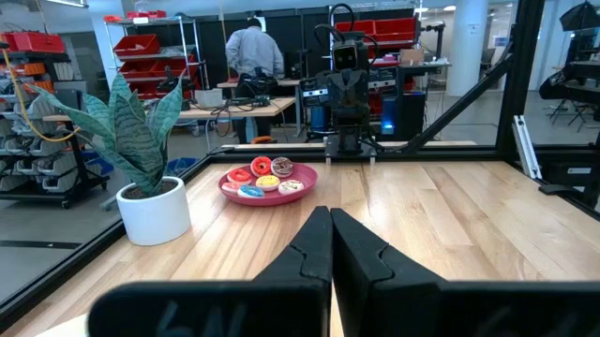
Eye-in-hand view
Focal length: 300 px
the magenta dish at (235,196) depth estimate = 54.0 cm
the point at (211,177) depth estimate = 69.6 cm
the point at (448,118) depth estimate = 70.1 cm
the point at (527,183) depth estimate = 58.1 cm
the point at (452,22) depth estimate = 386.9 cm
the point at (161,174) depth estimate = 45.0 cm
